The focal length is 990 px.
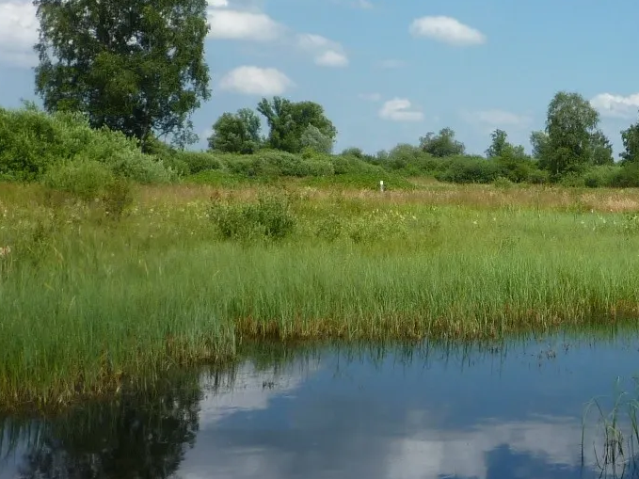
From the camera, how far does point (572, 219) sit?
2400 centimetres

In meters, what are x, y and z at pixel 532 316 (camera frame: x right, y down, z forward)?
(2.92, 1.08, 13.55)

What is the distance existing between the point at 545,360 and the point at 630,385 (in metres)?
1.67

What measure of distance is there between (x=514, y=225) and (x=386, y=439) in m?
14.0

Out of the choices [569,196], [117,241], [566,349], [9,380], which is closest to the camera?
[9,380]

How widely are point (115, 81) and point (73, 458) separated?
33.1 metres

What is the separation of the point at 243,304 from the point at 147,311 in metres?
1.67

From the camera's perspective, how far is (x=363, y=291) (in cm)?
1365

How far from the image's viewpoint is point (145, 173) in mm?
31760

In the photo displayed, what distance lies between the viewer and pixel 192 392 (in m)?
10.9

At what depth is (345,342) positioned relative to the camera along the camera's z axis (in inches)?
512

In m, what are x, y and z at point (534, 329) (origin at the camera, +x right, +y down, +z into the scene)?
(2.88, 1.24, 13.25)

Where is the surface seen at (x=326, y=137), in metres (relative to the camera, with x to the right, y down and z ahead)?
(0.62, -7.47, 74.47)

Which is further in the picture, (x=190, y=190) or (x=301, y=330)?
(x=190, y=190)

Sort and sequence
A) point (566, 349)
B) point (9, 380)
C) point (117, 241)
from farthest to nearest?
point (117, 241) > point (566, 349) > point (9, 380)

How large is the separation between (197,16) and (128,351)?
34.0m

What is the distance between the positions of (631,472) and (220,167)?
1609 inches

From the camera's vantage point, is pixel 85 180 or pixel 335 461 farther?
pixel 85 180

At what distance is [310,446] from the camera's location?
29.0ft

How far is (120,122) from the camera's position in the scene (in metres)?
42.3

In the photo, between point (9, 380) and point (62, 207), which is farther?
point (62, 207)

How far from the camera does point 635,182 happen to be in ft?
172

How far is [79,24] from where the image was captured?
41649 mm
